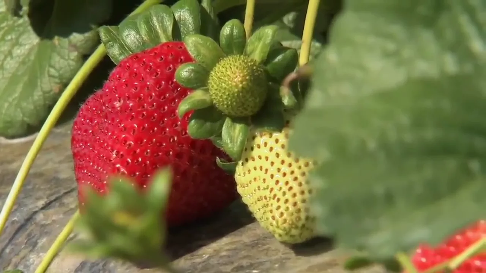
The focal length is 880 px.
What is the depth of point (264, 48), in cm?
20.8
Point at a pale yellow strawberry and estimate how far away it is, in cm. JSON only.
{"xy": [276, 186], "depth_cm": 21.0}
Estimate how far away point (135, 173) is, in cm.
22.3
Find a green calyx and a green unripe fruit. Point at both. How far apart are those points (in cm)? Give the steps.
Green calyx: pixel (235, 86), depth ≈ 20.1 cm
Green unripe fruit: pixel (238, 86), depth ≈ 20.0 cm
Gap across the image ≈ 0.1 cm
Depth gap = 20.1 - 20.0 = 0.1 cm
Straight-line distance = sqrt(gap across the image^2 + depth gap^2) = sqrt(0.1^2 + 0.1^2) = 0.1 cm
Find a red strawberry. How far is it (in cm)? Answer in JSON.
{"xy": [148, 136], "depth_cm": 22.3}
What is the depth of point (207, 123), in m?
0.210
